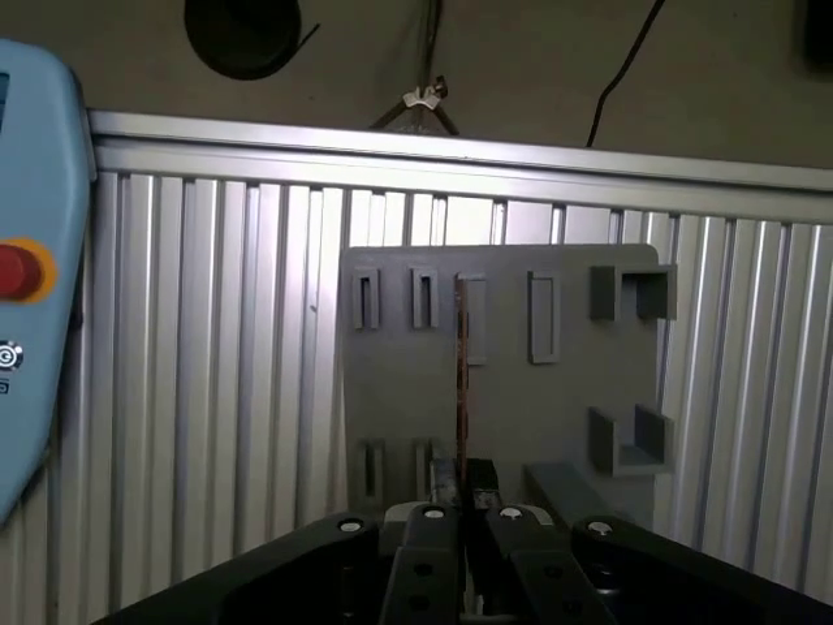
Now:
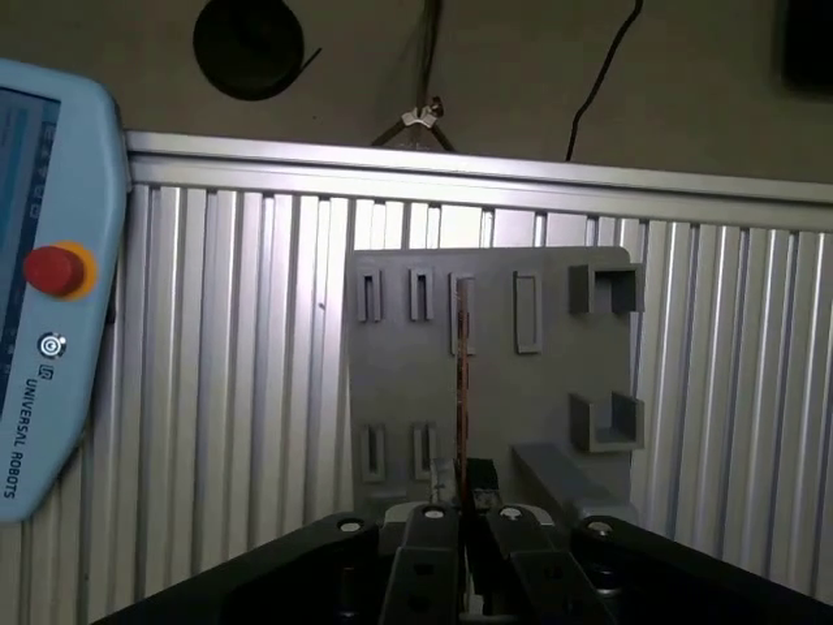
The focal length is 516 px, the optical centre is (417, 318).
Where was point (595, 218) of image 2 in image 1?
[619, 211]
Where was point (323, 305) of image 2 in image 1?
[315, 308]
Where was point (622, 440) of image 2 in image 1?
[649, 462]
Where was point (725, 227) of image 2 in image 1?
[764, 222]
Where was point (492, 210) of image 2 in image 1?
[504, 202]
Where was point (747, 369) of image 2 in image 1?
[784, 380]
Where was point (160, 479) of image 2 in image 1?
[136, 500]
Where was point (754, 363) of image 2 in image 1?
[792, 374]
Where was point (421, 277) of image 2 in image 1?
[424, 279]
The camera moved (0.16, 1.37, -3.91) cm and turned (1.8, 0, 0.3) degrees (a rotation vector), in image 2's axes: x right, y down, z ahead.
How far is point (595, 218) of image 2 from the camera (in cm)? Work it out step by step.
In image 1: (619, 211)
Lens distortion: small
Without the rotation = (619, 211) rotated by (-1.8, 0, -0.3) degrees = (617, 227)
Disparity in x = 617 − 595 = 22 px
Pixels from centre = 617 − 417 = 200 px
Depth = (focal length × move right − pixels from centre × move ahead) / disparity = (516 × 0.16 − 200 × (-3.91)) / 22 = (82.56 − (-782)) / 22 = 864.56 / 22 = 39.3 cm
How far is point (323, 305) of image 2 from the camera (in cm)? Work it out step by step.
In image 1: (315, 308)
Lens distortion: small
Without the rotation = (315, 308) rotated by (-1.8, 0, -0.3) degrees = (315, 325)
Disparity in y = 325 − 305 = 20 px
Pixels from centre = 325 − 318 = 7 px
Depth = (focal length × move down − pixels from centre × move ahead) / disparity = (516 × 1.37 − 7 × (-3.91)) / 20 = (706.92 − (-27.37)) / 20 = 734.29 / 20 = 36.7 cm
